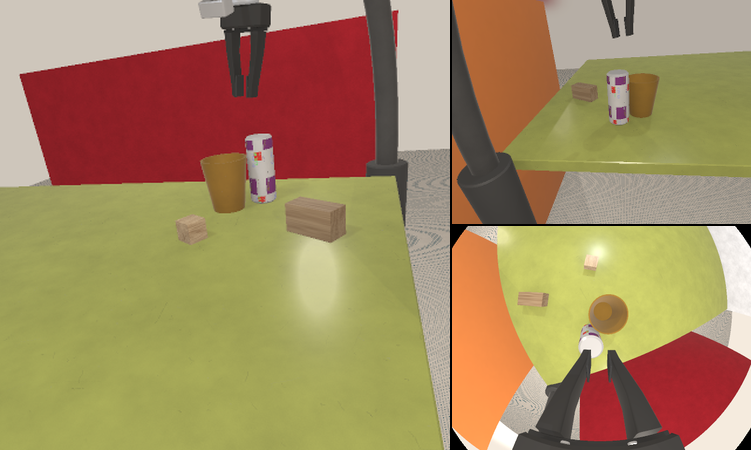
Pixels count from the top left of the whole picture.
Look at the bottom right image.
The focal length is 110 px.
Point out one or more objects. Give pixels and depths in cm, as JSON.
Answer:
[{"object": "cup", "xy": [608, 314], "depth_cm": 33.4}, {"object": "cube", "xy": [591, 262], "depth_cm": 24.9}, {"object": "can", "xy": [590, 341], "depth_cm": 21.7}, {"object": "block", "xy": [532, 299], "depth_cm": 24.7}]

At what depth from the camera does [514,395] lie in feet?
4.817

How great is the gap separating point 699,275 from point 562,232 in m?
0.635

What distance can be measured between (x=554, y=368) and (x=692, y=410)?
70.7 cm

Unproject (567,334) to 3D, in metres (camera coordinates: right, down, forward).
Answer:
(-0.109, -0.012, 0.341)

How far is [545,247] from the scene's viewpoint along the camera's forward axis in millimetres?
235

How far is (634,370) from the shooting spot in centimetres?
82.3

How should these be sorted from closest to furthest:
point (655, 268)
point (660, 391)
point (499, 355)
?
1. point (655, 268)
2. point (499, 355)
3. point (660, 391)

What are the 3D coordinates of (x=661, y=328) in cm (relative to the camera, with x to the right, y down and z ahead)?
(23.4, -3.8, 37.9)

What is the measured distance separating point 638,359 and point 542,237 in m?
1.051

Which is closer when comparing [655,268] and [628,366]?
[655,268]

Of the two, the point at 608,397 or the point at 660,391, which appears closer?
the point at 660,391

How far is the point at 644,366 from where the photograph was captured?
2.698 ft

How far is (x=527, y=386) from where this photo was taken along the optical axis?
4.663 feet

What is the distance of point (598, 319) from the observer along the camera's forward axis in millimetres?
332

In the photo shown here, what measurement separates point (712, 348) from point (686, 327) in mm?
660

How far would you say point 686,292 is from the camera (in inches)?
13.50

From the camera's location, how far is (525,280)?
263 millimetres
